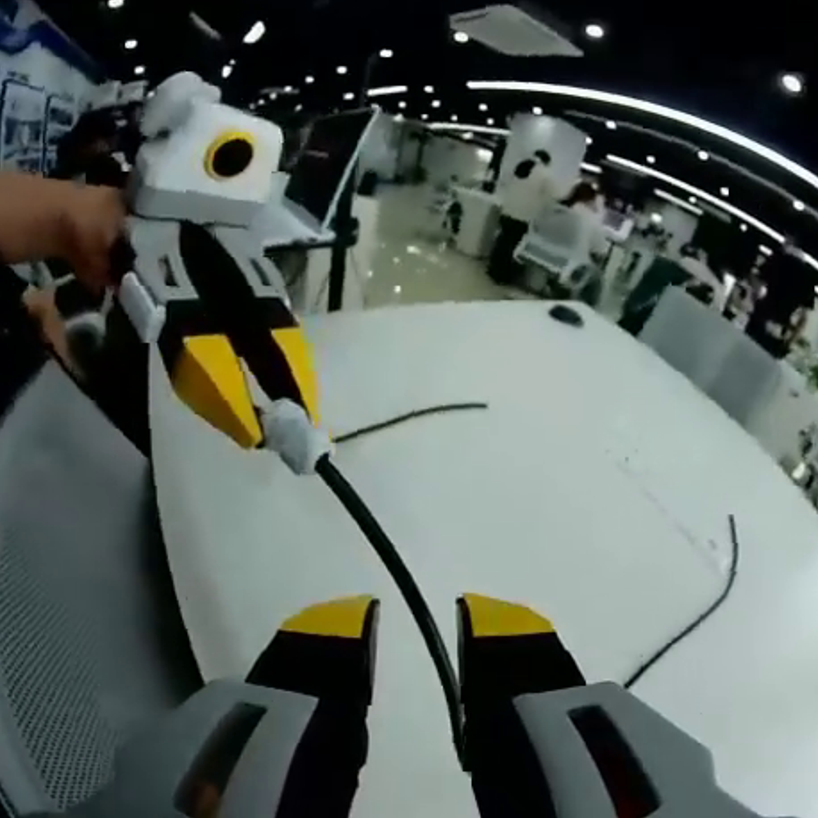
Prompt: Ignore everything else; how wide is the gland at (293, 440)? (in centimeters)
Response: Looks like 1.9 centimeters.

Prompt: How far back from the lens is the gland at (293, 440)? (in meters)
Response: Maybe 0.139 meters.

